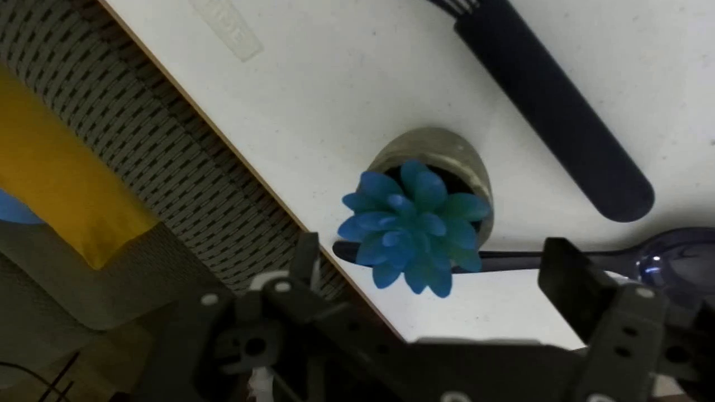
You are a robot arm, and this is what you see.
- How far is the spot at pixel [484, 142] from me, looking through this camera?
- about 21.1 cm
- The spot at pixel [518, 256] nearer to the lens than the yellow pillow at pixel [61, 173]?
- yep
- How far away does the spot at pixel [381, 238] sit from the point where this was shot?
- about 17.4 cm
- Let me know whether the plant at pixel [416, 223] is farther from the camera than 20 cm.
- nope
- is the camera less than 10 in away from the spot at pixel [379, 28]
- yep
